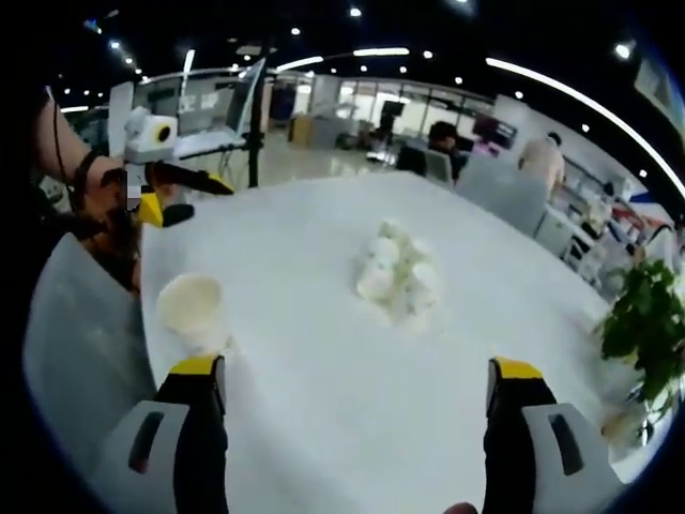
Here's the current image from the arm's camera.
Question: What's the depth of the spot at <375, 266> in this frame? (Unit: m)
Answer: 0.329 metres or so.

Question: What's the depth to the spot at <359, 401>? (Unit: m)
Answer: That's 0.216 metres.

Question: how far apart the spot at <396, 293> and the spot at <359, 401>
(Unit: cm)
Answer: 15.9 centimetres or so.

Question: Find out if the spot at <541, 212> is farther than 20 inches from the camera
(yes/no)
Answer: yes

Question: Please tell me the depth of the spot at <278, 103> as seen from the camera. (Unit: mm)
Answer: It's roughly 4481 millimetres from the lens.

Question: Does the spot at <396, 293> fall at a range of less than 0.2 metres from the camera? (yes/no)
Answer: no

